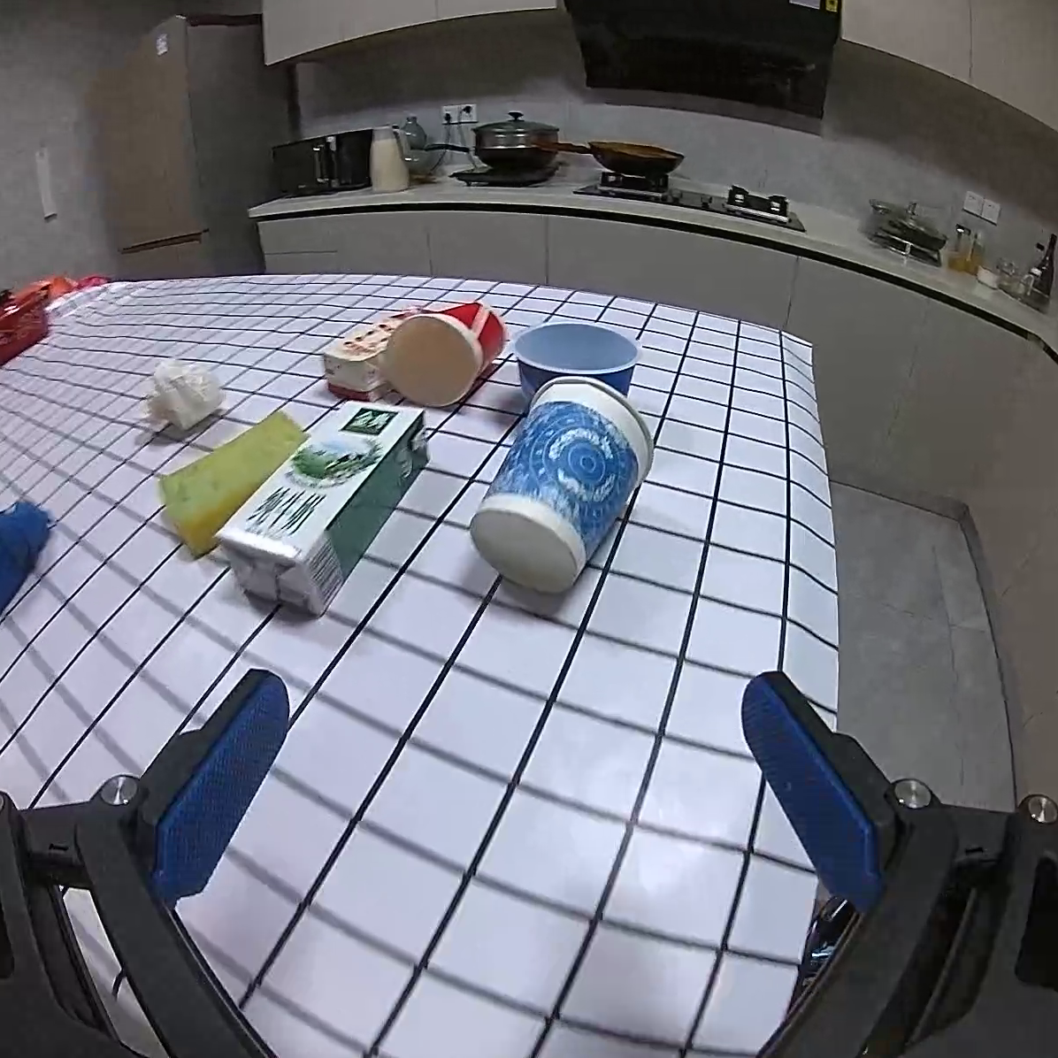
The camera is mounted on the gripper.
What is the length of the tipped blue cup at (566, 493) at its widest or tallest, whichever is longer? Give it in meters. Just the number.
0.104

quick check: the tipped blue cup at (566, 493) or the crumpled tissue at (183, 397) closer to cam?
tipped blue cup

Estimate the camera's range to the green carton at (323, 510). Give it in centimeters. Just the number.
23.9

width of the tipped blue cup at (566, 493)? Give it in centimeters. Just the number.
5.9

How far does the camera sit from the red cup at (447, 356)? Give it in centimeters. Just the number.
35.2

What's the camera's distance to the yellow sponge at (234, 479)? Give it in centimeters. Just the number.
28.7

